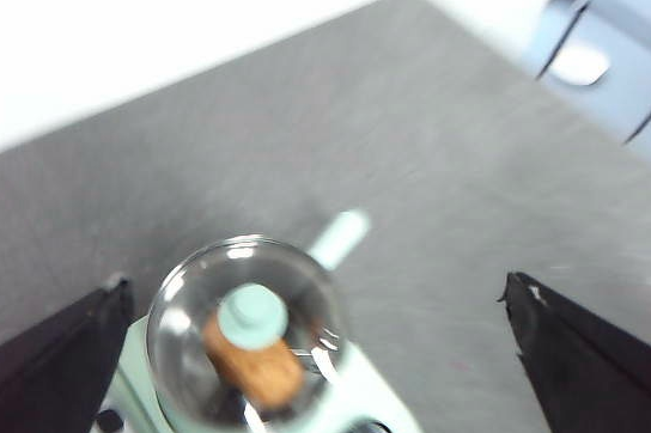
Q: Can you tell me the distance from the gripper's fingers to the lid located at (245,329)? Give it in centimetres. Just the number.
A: 29.1
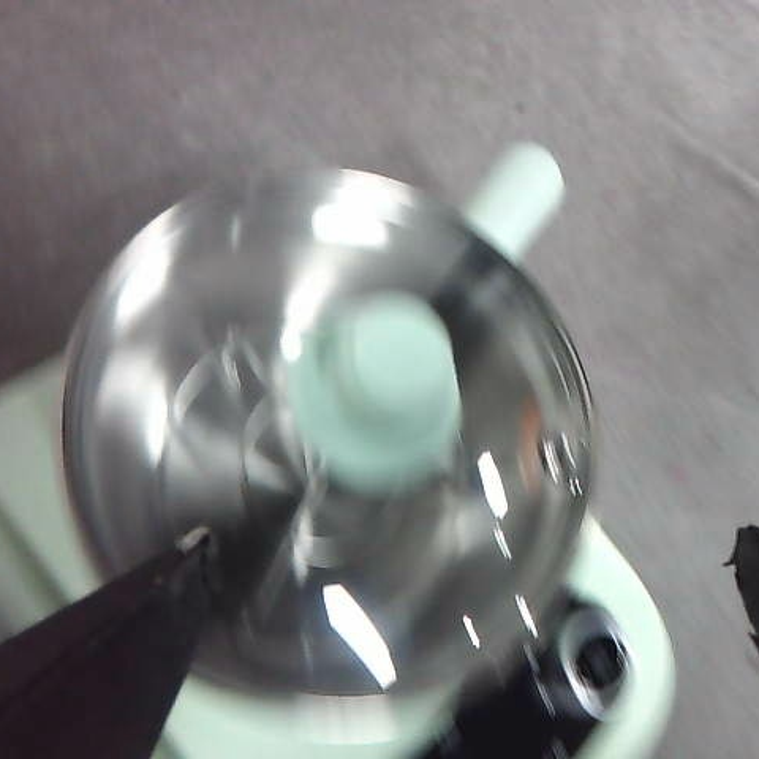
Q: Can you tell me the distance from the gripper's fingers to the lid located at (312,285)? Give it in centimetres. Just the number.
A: 13.7
